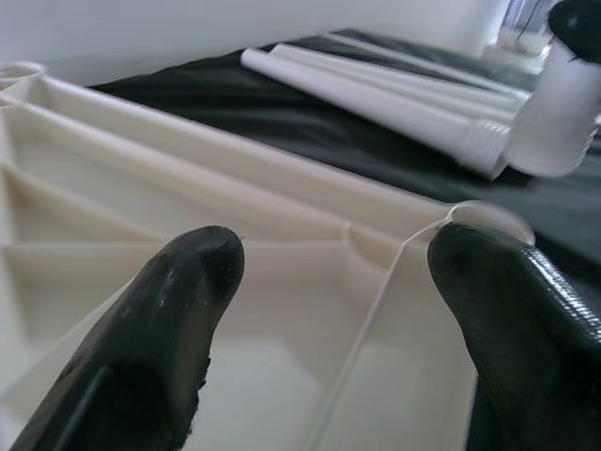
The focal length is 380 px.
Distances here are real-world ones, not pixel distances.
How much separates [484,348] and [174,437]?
2.39 inches

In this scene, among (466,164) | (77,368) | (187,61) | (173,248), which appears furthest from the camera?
(187,61)

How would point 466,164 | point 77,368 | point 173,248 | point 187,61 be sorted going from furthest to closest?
1. point 187,61
2. point 466,164
3. point 173,248
4. point 77,368

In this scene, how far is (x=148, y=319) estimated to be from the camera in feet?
0.196

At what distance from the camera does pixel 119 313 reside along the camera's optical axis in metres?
0.061

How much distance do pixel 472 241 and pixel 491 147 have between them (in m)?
0.325

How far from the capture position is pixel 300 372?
163 millimetres

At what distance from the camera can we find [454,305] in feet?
0.295

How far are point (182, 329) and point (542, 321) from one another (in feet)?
0.195

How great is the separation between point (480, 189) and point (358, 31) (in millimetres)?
660

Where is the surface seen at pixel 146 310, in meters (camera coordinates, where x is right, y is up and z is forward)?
(-0.025, -0.014, 0.061)

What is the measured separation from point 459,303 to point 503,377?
0.019 metres

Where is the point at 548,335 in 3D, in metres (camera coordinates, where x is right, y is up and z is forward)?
(0.039, -0.018, 0.061)

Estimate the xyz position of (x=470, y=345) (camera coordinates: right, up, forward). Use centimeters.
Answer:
(3.7, -2.7, 8.3)

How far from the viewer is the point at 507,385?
0.230 feet

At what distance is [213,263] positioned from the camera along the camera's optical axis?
82 mm

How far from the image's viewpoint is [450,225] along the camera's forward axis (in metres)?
0.093

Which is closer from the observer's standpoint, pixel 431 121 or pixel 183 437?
pixel 183 437

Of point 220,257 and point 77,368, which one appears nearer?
point 77,368

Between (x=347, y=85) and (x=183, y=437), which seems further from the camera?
(x=347, y=85)

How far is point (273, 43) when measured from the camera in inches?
30.11

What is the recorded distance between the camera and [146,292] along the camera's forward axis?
0.064 m
